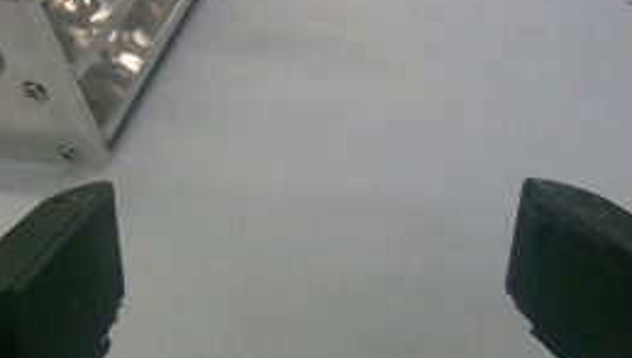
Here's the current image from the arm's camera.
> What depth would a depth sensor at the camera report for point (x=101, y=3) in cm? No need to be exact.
approx. 20 cm
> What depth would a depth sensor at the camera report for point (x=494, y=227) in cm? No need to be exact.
approx. 18 cm
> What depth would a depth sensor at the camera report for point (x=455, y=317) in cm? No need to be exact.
approx. 16 cm
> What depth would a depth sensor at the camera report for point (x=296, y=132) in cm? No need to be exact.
approx. 21 cm
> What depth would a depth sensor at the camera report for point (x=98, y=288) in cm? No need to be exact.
approx. 9 cm
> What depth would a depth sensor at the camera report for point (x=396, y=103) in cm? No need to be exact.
approx. 22 cm
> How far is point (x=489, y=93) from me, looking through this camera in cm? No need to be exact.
approx. 23 cm
